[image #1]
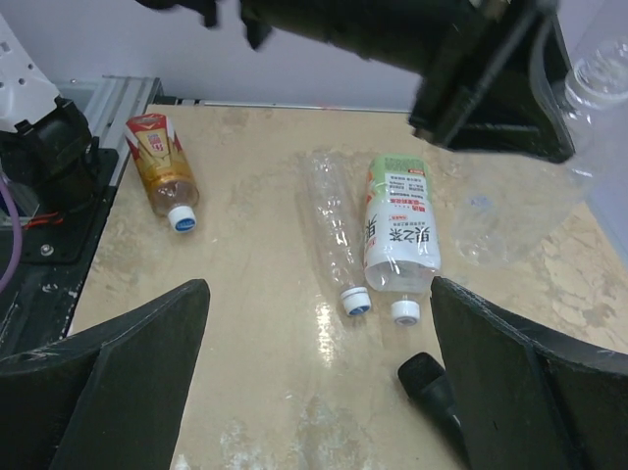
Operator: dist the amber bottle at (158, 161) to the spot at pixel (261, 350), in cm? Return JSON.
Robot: {"result_cm": 26.7}
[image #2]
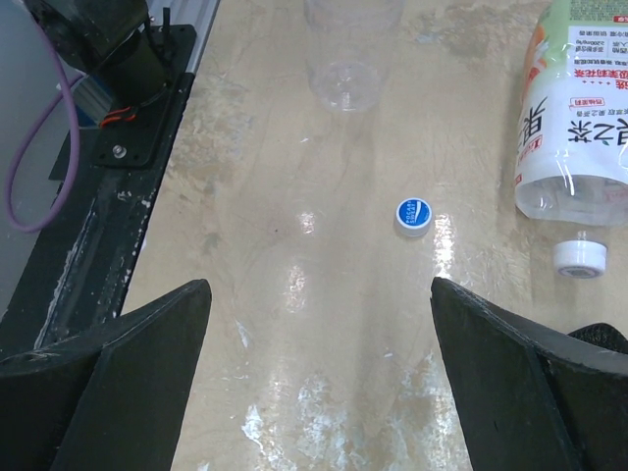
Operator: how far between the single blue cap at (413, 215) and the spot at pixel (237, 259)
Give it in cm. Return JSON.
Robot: {"result_cm": 15.8}
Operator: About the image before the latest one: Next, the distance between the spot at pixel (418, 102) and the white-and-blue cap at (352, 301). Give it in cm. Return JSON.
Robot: {"result_cm": 26.1}
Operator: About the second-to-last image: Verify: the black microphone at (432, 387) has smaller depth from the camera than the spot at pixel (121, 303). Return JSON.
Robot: {"result": true}
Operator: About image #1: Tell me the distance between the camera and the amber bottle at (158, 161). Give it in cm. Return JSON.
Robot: {"result_cm": 48.3}
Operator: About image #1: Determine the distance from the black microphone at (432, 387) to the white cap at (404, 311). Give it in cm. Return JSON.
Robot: {"result_cm": 7.7}
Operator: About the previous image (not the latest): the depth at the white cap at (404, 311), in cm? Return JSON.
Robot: {"result_cm": 40.0}
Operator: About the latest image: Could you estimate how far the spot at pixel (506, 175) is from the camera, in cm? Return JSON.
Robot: {"result_cm": 33.4}
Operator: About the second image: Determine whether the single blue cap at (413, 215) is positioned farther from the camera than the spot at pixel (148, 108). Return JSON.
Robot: {"result": false}
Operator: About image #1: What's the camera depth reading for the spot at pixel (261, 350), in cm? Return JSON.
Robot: {"result_cm": 41.6}
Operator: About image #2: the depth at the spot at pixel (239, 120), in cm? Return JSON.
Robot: {"result_cm": 40.5}
